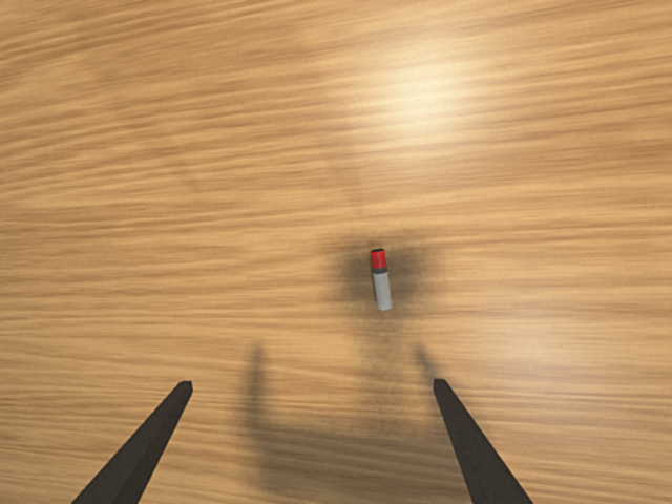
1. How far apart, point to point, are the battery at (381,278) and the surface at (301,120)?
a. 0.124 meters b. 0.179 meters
a
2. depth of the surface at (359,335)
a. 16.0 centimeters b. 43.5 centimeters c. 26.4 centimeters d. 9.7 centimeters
c
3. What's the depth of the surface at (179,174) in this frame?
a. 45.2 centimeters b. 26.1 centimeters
b
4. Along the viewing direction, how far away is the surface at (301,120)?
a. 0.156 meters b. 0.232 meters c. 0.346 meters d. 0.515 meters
b
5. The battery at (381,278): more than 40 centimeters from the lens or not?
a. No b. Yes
a
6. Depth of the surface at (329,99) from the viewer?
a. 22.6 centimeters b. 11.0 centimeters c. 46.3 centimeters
a
